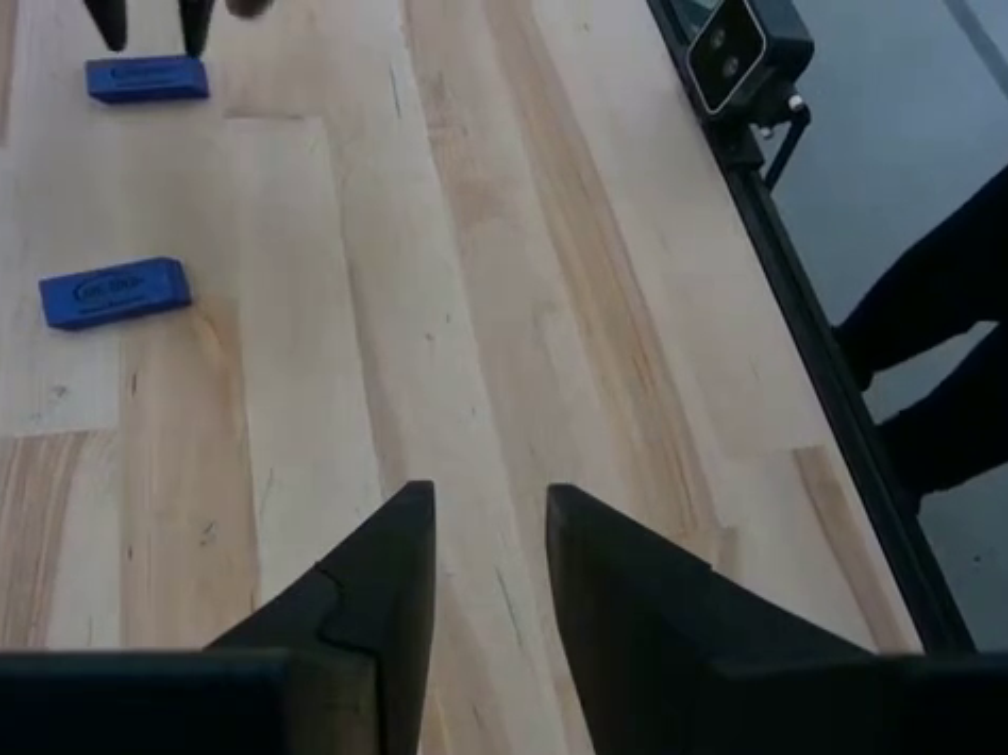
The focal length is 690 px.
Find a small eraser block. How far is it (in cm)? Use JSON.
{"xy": [128, 290], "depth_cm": 24.9}
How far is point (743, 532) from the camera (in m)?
0.255
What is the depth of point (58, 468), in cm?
22.6
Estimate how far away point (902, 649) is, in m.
0.246
